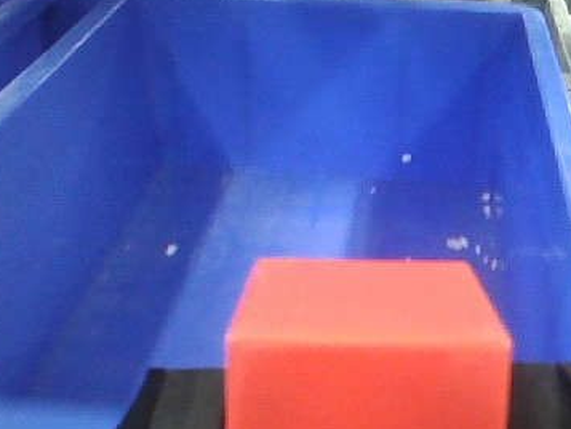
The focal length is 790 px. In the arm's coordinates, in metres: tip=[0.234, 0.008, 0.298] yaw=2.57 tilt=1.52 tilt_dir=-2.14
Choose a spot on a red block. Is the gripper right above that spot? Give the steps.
Red block: at (368, 416)
Spot straight below the gripper: (361, 403)
Offset right in the picture ≈ 0.001 m
Offset up in the picture ≈ -0.023 m
Picture right, in the arm's axes = (cos(yaw), sin(yaw)) = (cos(2.57), sin(2.57)) = (-0.841, 0.541)
Picture up, in the arm's axes = (-sin(yaw), cos(yaw)) = (-0.541, -0.841)
Move = offset right * picture right + offset up * picture up = 0.001 * (-0.841, 0.541) + (-0.023) * (-0.541, -0.841) = (0.012, 0.020) m
New position = tip + move = (0.234, 0.008) + (0.012, 0.020) = (0.246, 0.028) m
Length of the move = sqrt(0.012^2 + 0.020^2) = 0.023 m
Lined up (within 0.02 m)? 0.023 >= 0.02, so no
